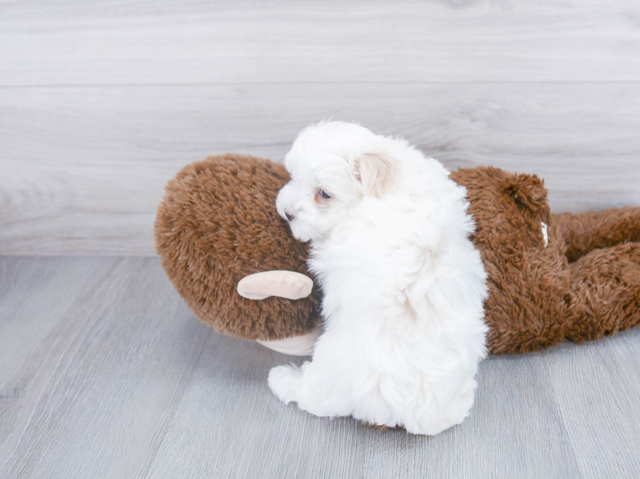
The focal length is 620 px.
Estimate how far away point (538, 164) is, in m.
0.61
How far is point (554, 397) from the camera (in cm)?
48.5
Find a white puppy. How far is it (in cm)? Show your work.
Location: (385, 282)
Edges: (353, 125), (411, 430)
Span in the image = sqrt((411 - 353)^2 + (430 - 125)^2) = 310 px
Physical span: about 22.0 cm
Distance from the camera = focal length * physical span / span in the image = 620 * 22.0 / 310 = 44.0 cm
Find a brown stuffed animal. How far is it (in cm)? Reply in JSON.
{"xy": [509, 242], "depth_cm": 49.9}
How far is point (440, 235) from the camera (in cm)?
43.8
